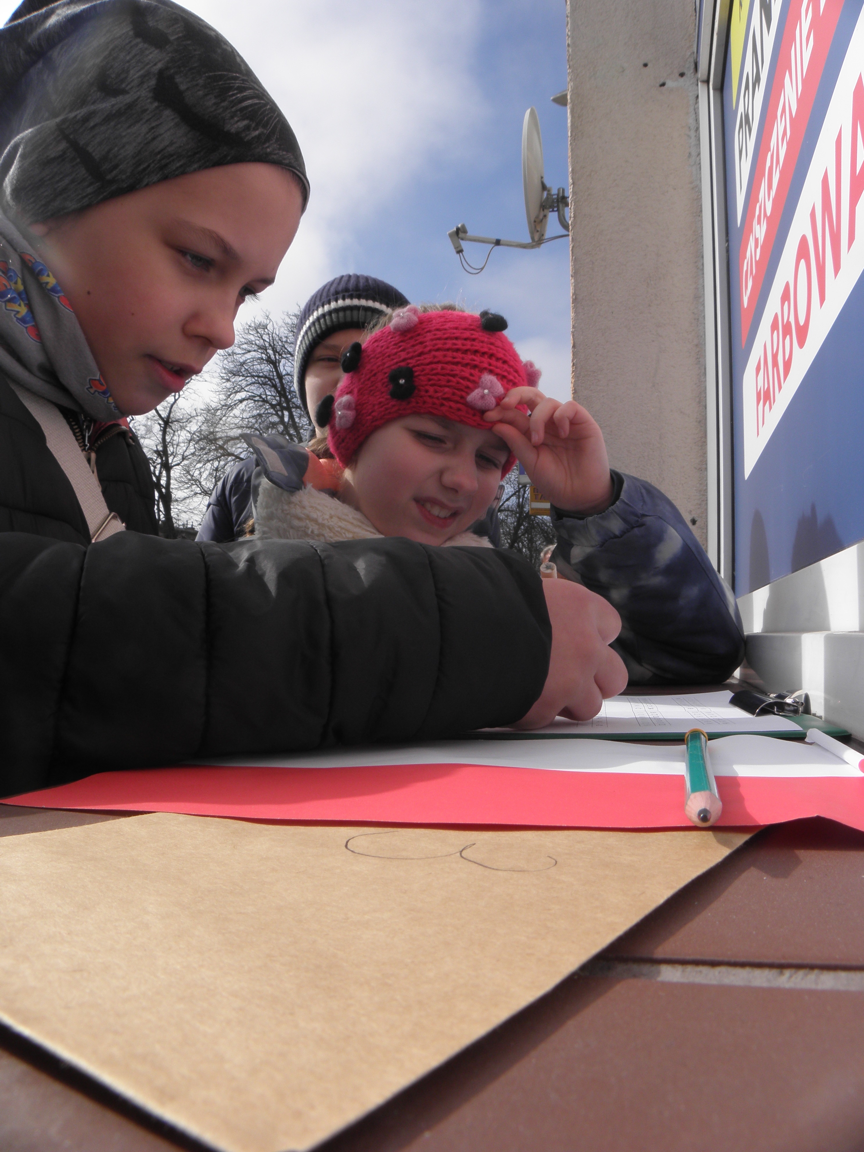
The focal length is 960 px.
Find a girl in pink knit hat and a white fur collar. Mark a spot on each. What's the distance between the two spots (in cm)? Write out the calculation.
Girl in pink knit hat: at (426, 437), depth ≈ 91.1 cm
White fur collar: at (322, 518), depth ≈ 86.6 cm
Gap across the image ≈ 12.3 cm
Depth gap = 91.1 - 86.6 = 4.5 cm
Total distance = √(gap across the image² + depth gap²) = √(12.3² + 4.5²) = 13.1 cm
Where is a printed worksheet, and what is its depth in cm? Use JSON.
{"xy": [665, 719], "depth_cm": 58.2}
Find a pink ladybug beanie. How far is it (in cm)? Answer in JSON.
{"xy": [422, 376], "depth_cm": 88.9}
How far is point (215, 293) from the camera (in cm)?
74.1
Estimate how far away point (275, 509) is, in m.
0.862
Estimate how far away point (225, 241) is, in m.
0.718
